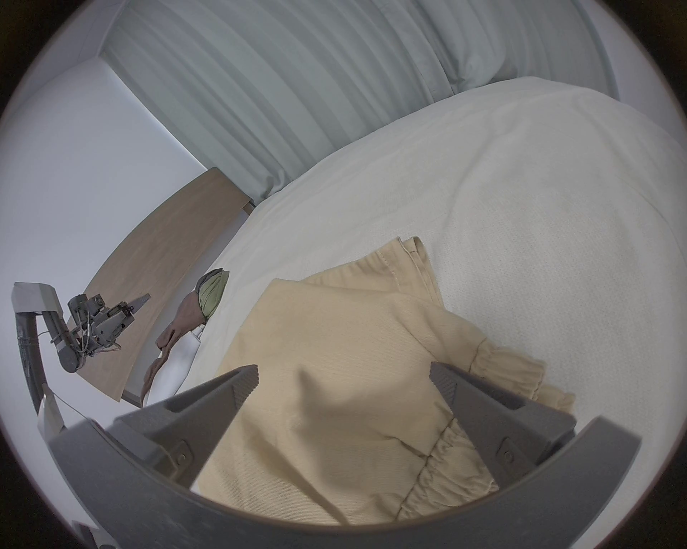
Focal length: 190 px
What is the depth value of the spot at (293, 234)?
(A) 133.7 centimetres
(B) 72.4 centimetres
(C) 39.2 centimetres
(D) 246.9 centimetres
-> (C) 39.2 centimetres
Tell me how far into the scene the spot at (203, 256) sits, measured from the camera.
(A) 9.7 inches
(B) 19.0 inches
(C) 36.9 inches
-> (C) 36.9 inches
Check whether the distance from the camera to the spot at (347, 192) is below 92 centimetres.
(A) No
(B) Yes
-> (B) Yes
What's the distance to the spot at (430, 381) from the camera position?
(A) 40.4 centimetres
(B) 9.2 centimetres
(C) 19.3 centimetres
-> (B) 9.2 centimetres
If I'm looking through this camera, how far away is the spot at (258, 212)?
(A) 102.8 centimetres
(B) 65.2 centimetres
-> (A) 102.8 centimetres
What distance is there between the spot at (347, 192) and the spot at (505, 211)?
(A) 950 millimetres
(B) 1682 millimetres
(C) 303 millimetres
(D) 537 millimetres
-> (C) 303 millimetres
